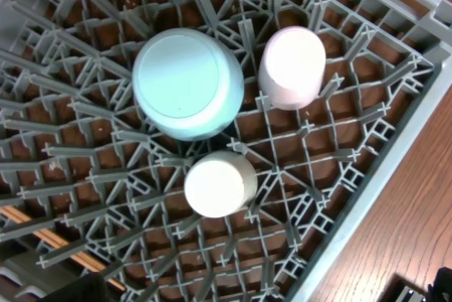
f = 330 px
Q: Compute the depth of the chopstick in camera coordinates.
A: 413 mm
Q: Compute the depth of the light-blue bowl in camera coordinates.
A: 318 mm
Q: What's the actual width across the light-blue bowl?
A: 112 mm
Q: Give the 3D distance separating the chopstick @ (x=55, y=241) and the light-blue bowl @ (x=187, y=70).
A: 282 mm
